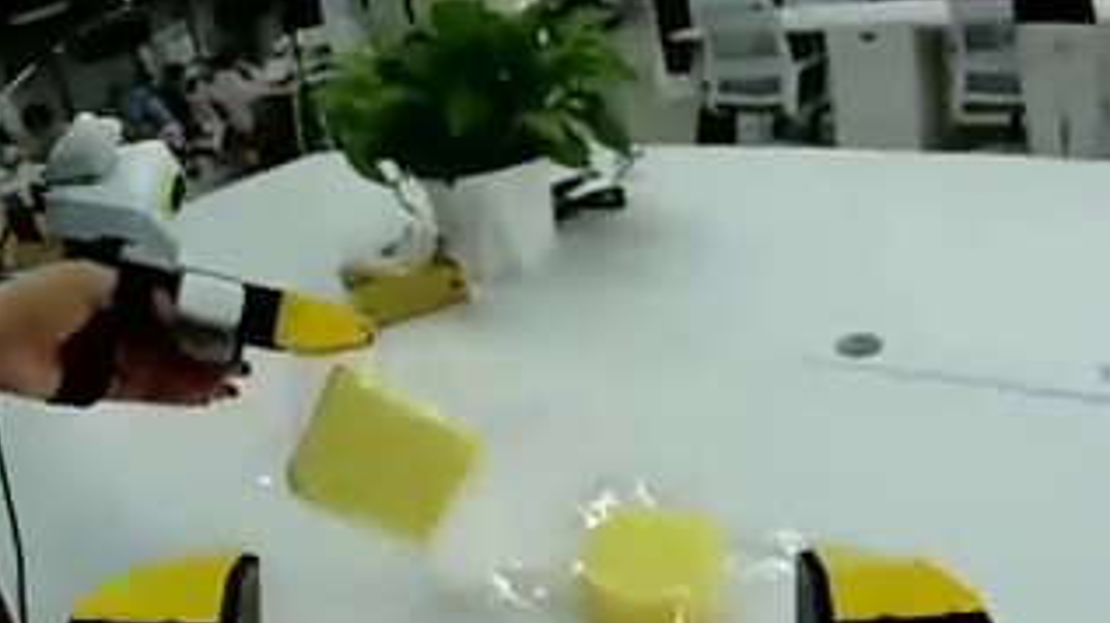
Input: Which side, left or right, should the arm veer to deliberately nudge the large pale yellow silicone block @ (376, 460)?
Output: Left
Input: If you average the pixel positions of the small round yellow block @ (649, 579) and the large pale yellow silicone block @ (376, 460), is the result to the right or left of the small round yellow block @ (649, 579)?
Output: Left
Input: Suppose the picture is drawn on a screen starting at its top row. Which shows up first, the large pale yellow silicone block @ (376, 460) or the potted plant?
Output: The potted plant
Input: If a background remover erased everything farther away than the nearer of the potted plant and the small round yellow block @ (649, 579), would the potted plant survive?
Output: No
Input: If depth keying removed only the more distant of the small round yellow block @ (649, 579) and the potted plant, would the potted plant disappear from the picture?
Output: Yes
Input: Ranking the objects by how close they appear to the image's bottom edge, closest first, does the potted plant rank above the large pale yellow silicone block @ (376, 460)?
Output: No
